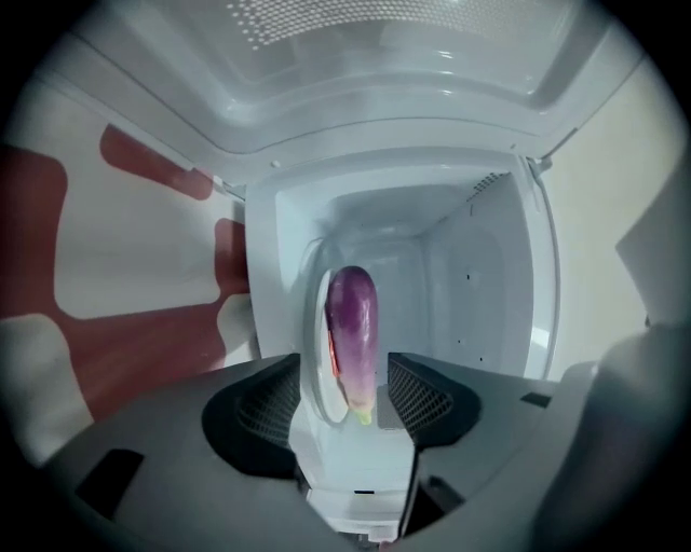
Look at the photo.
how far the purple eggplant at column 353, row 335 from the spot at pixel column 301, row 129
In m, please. ~0.145 m
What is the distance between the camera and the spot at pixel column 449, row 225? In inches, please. ~8.1 in
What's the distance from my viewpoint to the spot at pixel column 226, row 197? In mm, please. ~107 mm
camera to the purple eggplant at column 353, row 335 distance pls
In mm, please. ~131 mm
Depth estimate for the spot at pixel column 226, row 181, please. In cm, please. ~9.1 cm
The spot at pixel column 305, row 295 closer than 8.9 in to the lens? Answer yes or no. yes
